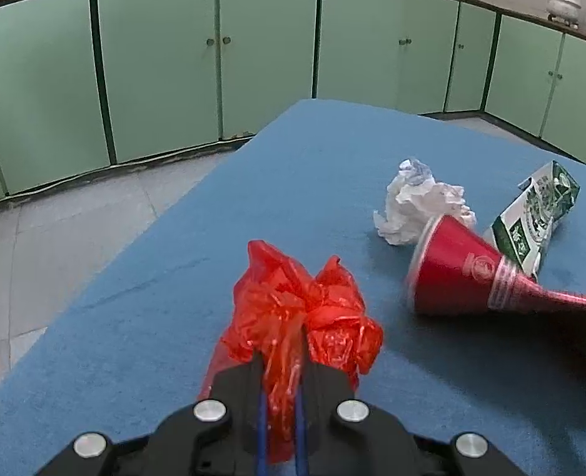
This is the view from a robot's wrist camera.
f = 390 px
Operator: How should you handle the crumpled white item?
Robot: Close your gripper on it gently, since it looks light and easy to squash.
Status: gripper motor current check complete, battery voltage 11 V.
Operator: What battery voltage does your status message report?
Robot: 11 V
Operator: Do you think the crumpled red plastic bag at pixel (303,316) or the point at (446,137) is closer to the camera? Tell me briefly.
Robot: Should be the crumpled red plastic bag at pixel (303,316).
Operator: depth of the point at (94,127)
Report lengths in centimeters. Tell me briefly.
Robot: Close to 122.3 cm.
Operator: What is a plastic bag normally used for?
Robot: It is normally used for carrying or holding things.
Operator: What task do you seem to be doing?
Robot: I seem to be picking up pieces of litter from a blue surface.
